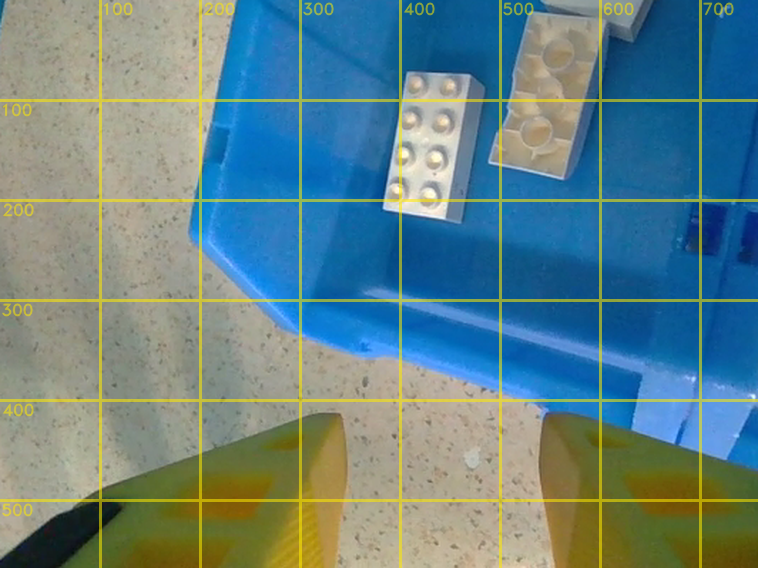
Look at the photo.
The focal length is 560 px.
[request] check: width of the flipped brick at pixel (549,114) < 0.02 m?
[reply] no
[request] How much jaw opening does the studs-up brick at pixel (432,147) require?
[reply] 0.036 m
